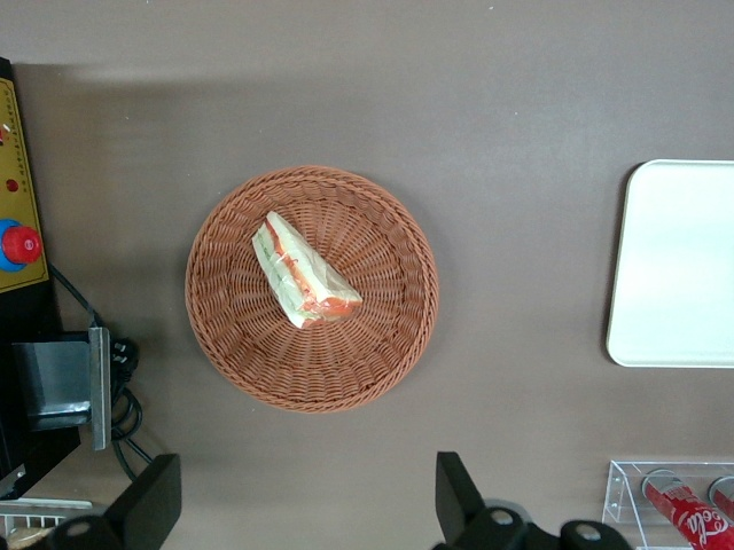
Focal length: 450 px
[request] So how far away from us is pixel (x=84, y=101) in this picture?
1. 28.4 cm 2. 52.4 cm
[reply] 2
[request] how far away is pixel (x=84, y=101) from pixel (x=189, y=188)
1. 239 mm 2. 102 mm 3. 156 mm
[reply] 3
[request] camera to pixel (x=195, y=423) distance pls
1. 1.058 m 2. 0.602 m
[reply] 2
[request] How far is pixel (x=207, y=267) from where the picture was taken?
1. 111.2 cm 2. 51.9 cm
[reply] 2
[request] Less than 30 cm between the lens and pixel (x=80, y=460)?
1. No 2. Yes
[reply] 1
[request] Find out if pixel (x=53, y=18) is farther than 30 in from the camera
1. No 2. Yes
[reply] 1
